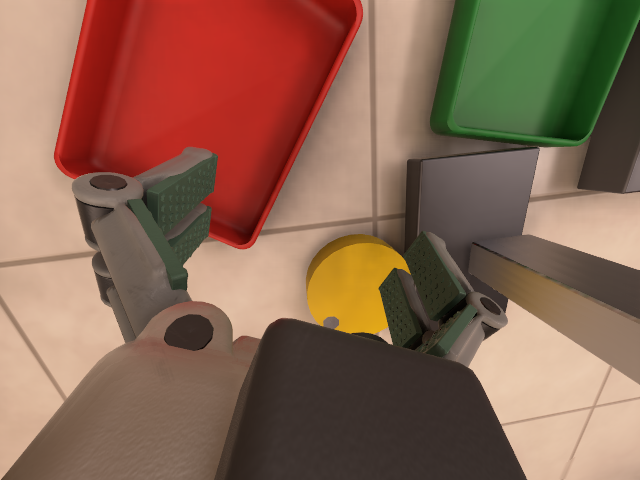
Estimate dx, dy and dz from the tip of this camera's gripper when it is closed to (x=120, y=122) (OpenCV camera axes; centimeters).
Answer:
(-12.3, -7.0, 1.4)

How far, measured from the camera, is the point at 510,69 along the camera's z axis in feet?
0.542

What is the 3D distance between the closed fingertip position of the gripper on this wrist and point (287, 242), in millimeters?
62

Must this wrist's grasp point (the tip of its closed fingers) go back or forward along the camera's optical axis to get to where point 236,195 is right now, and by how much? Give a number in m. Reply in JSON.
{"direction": "forward", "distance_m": 0.037}

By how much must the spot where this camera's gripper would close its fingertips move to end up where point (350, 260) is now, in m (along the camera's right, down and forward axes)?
(0.028, 0.020, 0.045)

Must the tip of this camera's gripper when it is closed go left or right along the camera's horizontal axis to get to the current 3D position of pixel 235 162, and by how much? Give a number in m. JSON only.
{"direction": "left", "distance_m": 0.055}

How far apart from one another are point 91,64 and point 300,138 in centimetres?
11.5

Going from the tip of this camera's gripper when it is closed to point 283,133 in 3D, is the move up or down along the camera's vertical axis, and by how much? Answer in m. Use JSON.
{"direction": "up", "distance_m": 0.069}

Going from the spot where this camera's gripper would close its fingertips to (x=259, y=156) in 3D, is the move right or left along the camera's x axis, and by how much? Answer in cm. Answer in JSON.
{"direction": "left", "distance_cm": 3.8}

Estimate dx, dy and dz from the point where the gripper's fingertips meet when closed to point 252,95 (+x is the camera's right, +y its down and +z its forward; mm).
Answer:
(-39, -90, 17)

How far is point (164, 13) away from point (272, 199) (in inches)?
4.73

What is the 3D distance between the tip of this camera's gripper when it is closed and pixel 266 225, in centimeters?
6.4

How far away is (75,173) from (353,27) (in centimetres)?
17.7

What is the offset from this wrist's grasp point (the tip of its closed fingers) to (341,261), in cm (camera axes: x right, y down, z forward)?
(2.1, 2.1, 4.4)

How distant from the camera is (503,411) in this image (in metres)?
0.300

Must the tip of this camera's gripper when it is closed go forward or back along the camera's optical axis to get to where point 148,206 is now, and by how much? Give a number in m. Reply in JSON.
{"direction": "back", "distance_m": 0.058}

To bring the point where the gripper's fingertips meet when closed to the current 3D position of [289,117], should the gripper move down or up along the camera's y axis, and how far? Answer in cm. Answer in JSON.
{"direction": "up", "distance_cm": 7.9}

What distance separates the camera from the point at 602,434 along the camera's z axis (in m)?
0.345

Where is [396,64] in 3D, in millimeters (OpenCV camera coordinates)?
(52, -119, 160)

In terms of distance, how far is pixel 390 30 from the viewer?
6.03 inches
